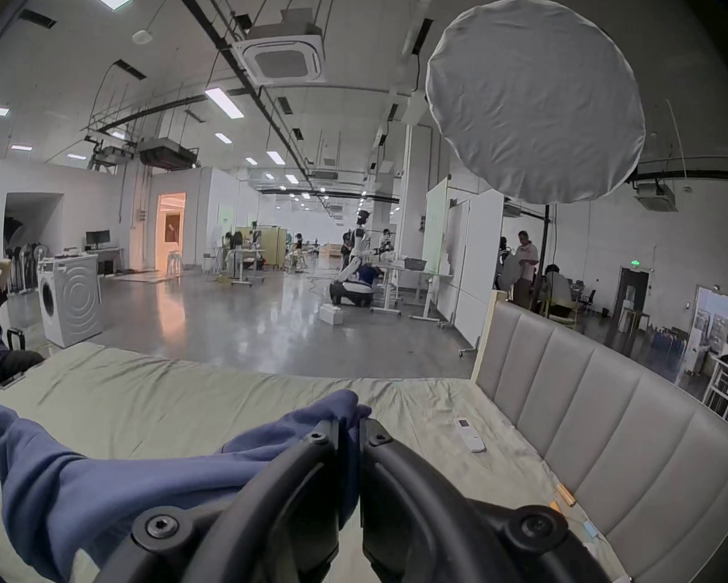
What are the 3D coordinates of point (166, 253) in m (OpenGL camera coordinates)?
(-5.595, 1.211, -5.917)

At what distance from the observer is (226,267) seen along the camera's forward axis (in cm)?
587.1

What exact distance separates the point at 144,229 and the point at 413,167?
292.67 inches

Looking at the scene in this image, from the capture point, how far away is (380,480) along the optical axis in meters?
0.067

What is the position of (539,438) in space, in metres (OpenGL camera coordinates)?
(0.505, -0.401, -0.539)

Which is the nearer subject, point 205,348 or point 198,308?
point 205,348

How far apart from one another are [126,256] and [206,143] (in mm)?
3857

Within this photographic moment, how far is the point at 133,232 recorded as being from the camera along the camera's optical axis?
5103 mm

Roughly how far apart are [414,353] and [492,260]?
4.002ft

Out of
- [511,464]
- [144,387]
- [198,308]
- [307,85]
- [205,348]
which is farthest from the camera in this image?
[307,85]

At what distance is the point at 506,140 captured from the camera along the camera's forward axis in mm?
774

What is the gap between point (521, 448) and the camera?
55.1 centimetres

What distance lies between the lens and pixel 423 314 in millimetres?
3999

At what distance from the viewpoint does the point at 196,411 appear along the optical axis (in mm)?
590

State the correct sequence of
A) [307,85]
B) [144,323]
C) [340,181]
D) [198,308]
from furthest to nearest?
1. [340,181]
2. [307,85]
3. [198,308]
4. [144,323]

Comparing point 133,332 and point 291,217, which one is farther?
point 291,217

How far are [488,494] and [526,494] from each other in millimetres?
104

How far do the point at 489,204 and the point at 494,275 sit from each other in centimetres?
82.3

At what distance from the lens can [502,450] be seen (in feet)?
1.826

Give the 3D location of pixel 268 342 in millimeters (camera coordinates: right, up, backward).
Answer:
(-934, -494, -2388)

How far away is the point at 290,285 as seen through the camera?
5.288 m

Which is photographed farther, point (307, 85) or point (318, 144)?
point (318, 144)

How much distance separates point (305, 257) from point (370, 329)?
4.278 m
